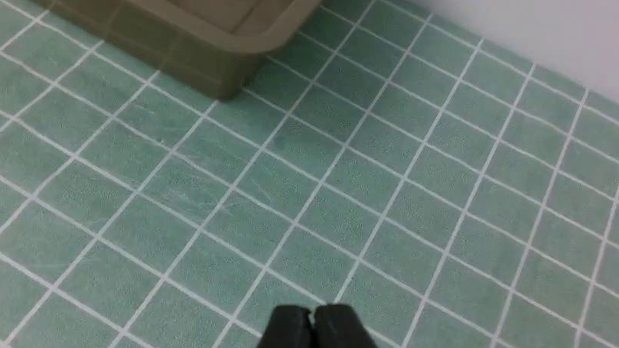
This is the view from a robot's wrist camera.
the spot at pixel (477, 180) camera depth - 0.516 m.
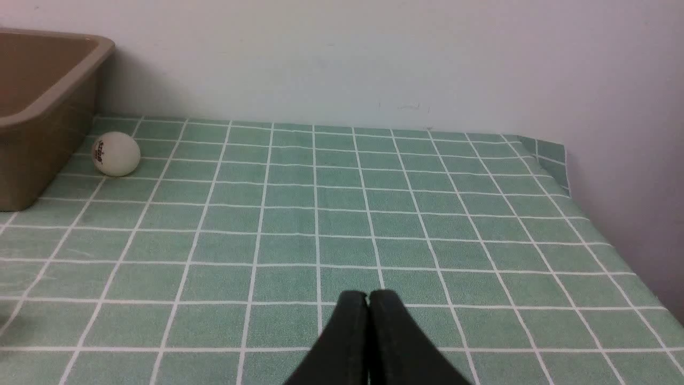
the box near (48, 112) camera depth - 0.359 m.
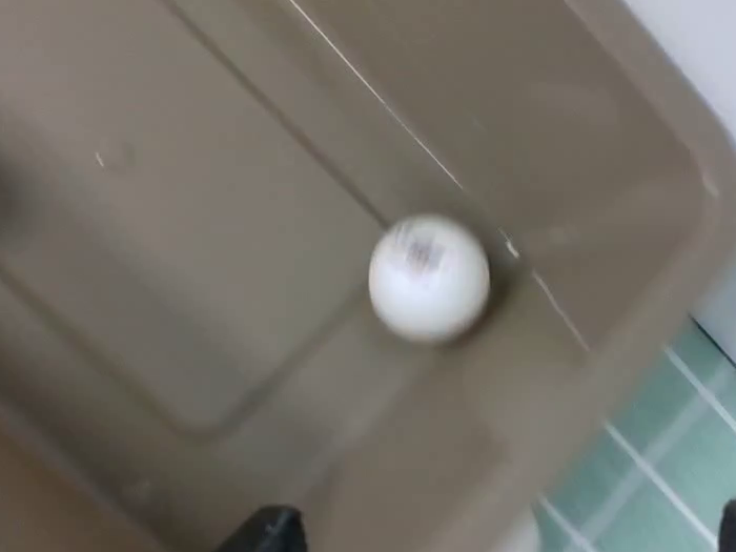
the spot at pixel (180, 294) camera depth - 0.323 m.
